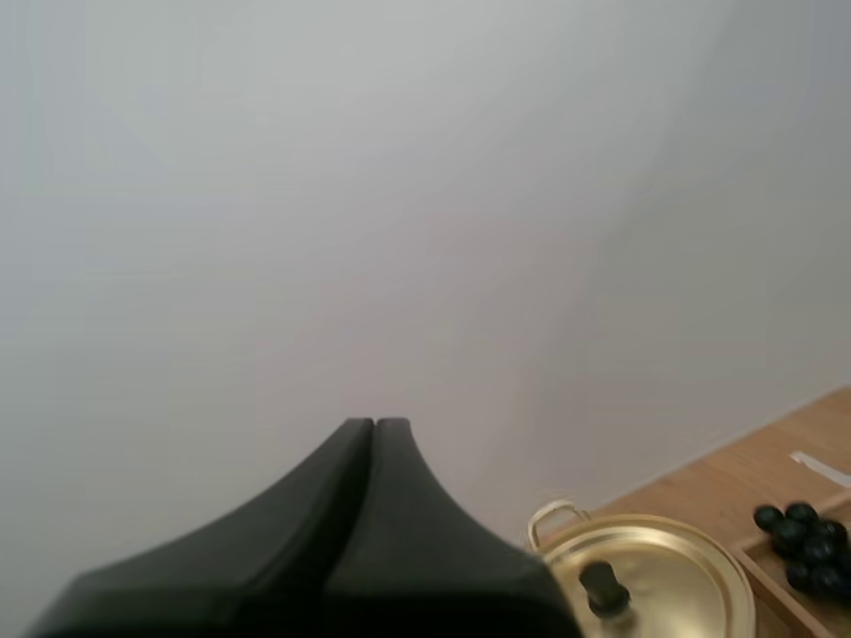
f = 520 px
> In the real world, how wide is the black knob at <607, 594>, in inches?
0.8 in wide.
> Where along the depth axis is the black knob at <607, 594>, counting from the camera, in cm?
33.4 cm.
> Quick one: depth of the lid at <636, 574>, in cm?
Roughly 35.9 cm from the viewpoint.
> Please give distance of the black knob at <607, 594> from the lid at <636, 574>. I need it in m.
Around 0.038 m.
